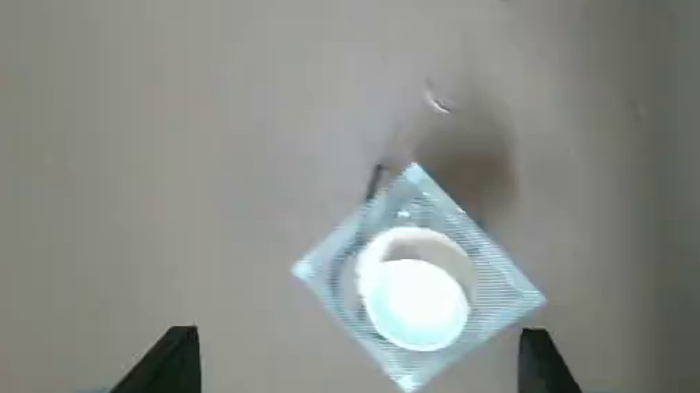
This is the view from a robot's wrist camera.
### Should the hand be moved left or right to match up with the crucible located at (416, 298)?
Right.

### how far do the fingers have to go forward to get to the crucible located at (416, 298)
19.1 cm.

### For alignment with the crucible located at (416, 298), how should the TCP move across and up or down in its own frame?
Right: 2.1 cm, down: 6.4 cm.

